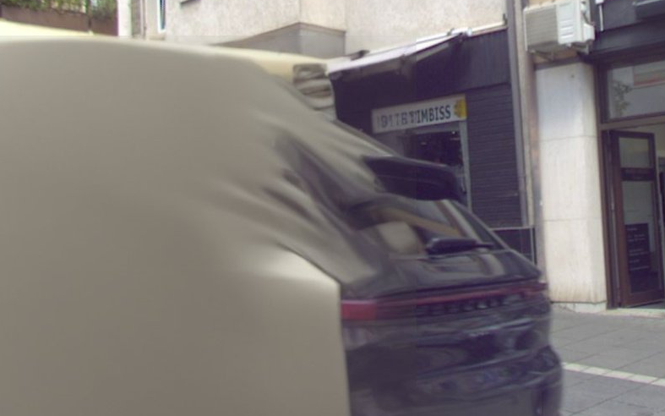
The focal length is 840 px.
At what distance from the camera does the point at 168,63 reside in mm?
14357

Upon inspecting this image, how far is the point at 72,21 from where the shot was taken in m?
23.7

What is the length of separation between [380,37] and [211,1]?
3119 millimetres

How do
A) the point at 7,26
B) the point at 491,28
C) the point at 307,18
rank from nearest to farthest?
the point at 491,28 < the point at 307,18 < the point at 7,26

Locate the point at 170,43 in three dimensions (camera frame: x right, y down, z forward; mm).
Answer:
(-2969, -2982, 16022)

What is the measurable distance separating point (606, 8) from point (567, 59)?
0.73 m

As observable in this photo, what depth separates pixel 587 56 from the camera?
9562 millimetres

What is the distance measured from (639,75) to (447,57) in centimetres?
251

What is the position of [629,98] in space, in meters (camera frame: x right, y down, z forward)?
(3.95, -1.40, 10.77)

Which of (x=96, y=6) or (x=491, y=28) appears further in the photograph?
(x=96, y=6)

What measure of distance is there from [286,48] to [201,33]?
184 centimetres

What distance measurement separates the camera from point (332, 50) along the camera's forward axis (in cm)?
1268

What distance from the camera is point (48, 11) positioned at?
76.3 feet

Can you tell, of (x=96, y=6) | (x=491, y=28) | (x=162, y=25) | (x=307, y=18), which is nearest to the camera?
(x=491, y=28)

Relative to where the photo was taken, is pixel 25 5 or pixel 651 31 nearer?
pixel 651 31

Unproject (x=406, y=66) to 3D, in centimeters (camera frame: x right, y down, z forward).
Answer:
(104, -190, 1147)

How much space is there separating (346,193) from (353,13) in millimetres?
10143

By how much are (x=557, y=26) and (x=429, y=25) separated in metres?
2.30

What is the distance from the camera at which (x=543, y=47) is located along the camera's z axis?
9.52 metres

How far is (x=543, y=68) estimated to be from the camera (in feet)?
32.6

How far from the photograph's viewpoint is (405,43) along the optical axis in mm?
11363

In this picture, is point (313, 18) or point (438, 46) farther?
point (313, 18)

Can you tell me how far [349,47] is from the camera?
12.4 metres
